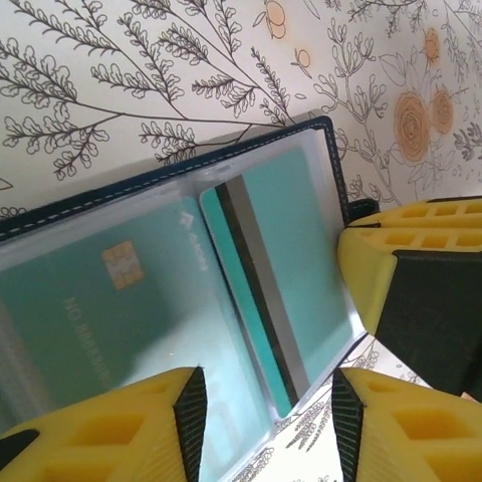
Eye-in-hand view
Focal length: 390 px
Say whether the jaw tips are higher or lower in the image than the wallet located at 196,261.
lower
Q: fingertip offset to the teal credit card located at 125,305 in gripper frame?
left by 4.0 centimetres, up by 1.0 centimetres, forward by 1.8 centimetres
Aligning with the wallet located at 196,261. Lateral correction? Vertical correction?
left by 2.3 centimetres, up by 1.4 centimetres
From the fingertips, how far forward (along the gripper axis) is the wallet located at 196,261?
about 3.6 centimetres
